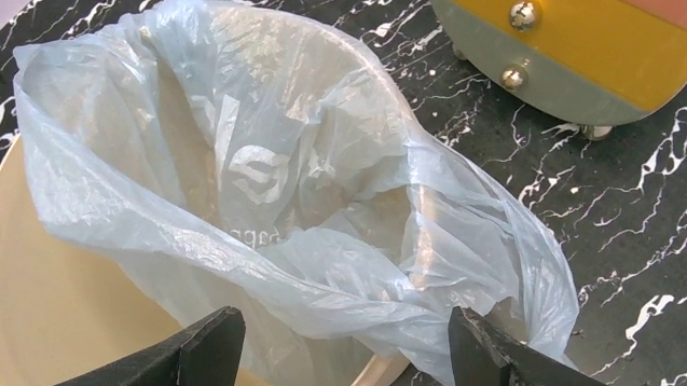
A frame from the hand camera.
Question for the scene: gripper goes 30 centimetres ahead in its facing direction — is the trash bag near (237, 165) still beyond it?
No.
On which side, left or right, of the fingers is the trash bag near (237, 165)?
Left.
